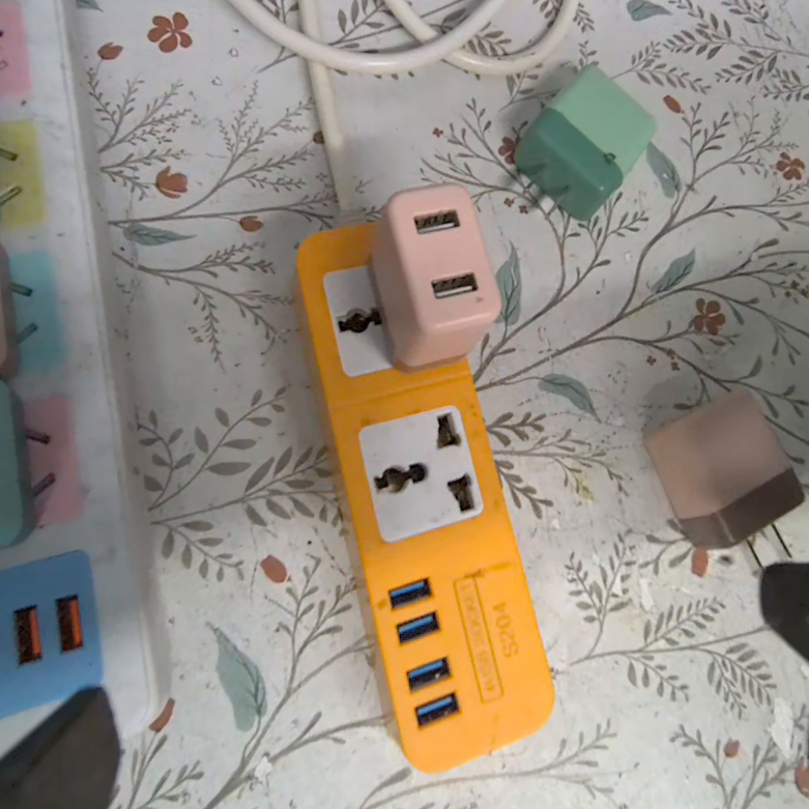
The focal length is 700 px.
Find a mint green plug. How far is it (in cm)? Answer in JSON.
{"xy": [581, 147], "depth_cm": 27.3}
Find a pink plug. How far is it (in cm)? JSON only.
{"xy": [430, 255], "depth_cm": 19.1}
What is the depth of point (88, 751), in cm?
8.9
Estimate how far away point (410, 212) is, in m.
0.193
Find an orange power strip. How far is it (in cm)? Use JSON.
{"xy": [464, 665], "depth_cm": 20.8}
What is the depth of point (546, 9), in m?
0.322
